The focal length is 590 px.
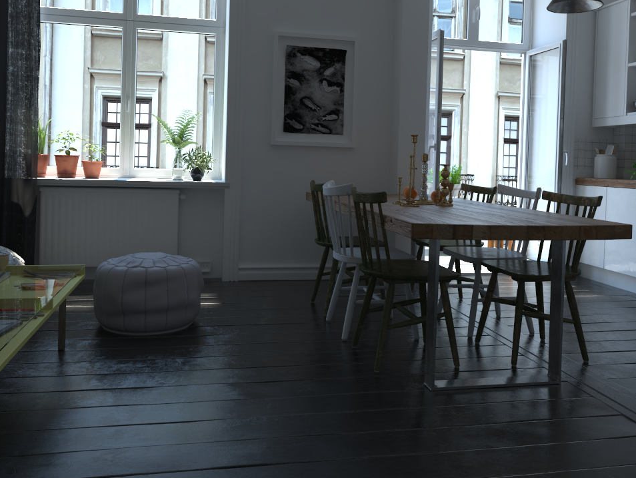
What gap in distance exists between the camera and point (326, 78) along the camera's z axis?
4.60 meters

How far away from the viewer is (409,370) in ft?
9.20

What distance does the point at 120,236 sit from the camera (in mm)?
4463

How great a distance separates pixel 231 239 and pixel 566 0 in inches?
119

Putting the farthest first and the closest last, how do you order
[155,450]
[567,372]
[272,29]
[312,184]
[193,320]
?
[272,29] → [312,184] → [193,320] → [567,372] → [155,450]

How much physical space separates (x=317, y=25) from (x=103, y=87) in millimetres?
1829

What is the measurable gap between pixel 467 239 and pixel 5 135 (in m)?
3.33

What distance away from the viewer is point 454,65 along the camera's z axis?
44.3 feet

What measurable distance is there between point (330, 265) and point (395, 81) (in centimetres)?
157

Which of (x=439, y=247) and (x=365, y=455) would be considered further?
(x=439, y=247)

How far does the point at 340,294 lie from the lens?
4.25 metres

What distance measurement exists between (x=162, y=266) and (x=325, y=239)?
44.2 inches

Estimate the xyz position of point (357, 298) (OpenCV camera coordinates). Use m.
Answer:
(0.28, 0.41, 4.19)

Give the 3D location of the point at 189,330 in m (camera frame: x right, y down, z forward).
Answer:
(-0.71, 0.50, 3.33)

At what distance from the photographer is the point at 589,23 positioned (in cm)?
503

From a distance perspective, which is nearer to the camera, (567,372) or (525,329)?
(567,372)

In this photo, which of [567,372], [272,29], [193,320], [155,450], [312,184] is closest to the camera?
[155,450]

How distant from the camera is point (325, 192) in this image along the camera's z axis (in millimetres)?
3269

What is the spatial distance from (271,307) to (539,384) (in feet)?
5.77

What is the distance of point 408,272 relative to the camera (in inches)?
110

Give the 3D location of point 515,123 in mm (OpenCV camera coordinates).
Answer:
(4820, -2823, 14157)

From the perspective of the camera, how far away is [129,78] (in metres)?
4.73

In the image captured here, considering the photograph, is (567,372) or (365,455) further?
(567,372)
